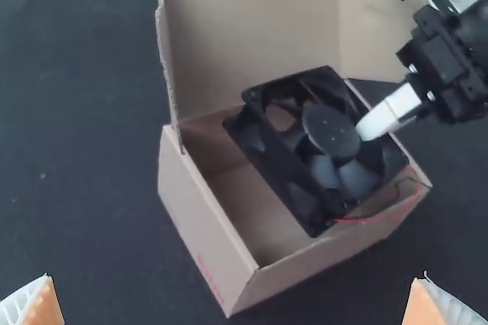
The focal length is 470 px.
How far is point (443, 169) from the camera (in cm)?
49.9
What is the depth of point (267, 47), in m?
0.333
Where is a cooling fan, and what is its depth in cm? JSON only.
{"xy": [322, 149], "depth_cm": 27.2}
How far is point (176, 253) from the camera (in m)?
0.378
